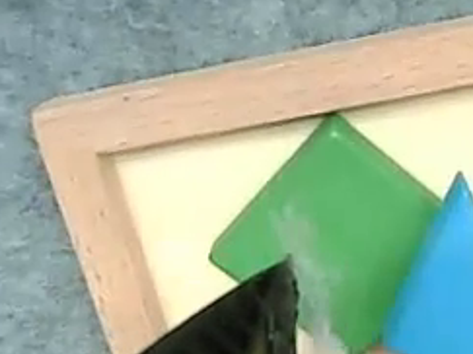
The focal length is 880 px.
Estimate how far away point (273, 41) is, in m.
0.156
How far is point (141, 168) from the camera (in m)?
0.162
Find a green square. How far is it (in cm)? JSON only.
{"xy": [341, 209], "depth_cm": 15.7}
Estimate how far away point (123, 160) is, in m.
0.161
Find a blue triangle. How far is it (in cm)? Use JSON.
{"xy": [454, 319], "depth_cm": 15.7}
